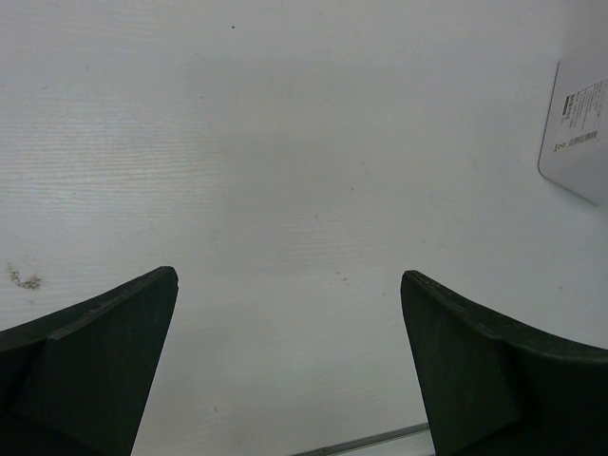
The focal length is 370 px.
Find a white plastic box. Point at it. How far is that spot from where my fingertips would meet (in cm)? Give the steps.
Where the fingertips would meet: pixel (286, 276), depth ~ 14.9 cm
White plastic box: pixel (573, 161), depth ~ 33.3 cm
Ahead = object depth - fingertip depth = 33.3 - 14.9 = 18.4 cm
Right of the fingertips ~ 25.3 cm
Down from the fingertips ~ -8.3 cm
Distance = sqrt(ahead**2 + right**2 + down**2) = sqrt(18.4**2 + 25.3**2 + (-8.3)**2) = 32.4 cm
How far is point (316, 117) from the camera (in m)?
0.301
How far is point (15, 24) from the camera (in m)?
0.245
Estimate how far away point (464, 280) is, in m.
0.323
